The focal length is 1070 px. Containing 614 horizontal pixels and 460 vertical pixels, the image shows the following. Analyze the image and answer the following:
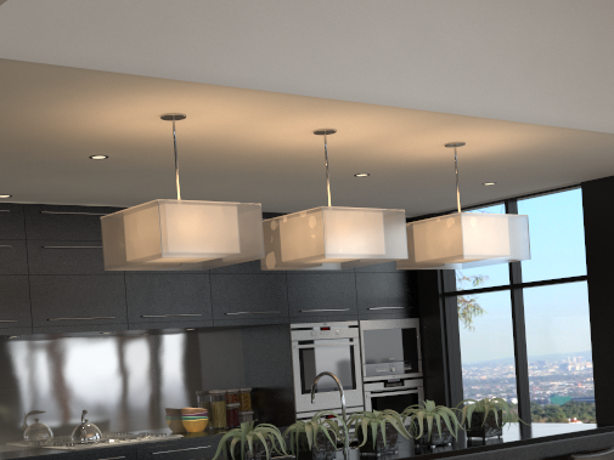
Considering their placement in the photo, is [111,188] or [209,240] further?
[111,188]

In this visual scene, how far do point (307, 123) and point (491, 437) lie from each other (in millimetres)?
1942

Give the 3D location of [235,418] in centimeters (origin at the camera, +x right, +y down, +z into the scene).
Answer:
(-59, 154, 872)

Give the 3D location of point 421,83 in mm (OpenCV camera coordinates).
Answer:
(557, -706, 5355)

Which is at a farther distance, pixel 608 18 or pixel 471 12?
pixel 608 18

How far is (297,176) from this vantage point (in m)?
7.01

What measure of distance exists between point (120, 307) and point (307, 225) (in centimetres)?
271

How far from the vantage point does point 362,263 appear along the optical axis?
229 inches

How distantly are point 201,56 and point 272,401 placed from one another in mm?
4601

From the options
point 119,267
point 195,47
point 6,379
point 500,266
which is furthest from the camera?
point 500,266

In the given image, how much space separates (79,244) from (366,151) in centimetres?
234

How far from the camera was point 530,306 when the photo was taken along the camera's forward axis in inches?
336

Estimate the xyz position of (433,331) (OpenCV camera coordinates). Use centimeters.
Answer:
(110, 88, 925)

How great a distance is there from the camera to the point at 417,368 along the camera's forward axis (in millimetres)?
9294

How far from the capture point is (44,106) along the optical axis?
4.78 meters

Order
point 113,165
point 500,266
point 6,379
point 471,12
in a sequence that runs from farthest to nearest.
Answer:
point 500,266
point 6,379
point 113,165
point 471,12

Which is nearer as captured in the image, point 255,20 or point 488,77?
point 255,20

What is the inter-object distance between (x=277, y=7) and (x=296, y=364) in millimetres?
4157

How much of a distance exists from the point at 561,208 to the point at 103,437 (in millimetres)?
3900

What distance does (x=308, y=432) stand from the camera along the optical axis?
4907mm

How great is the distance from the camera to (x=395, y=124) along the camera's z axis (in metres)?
5.62

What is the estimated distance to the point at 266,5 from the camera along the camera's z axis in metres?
4.83

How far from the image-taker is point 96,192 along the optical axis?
7.11m
